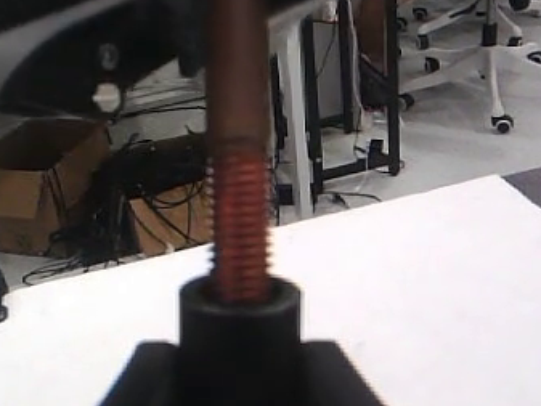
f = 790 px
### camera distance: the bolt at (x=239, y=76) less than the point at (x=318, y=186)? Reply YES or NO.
YES

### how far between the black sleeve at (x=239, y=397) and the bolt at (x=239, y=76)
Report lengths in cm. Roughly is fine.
4 centimetres

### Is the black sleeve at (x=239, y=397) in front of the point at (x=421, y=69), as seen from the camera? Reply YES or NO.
YES

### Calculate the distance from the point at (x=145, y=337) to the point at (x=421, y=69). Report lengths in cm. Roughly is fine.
240 centimetres

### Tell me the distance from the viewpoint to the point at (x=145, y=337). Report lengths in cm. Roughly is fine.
66 centimetres

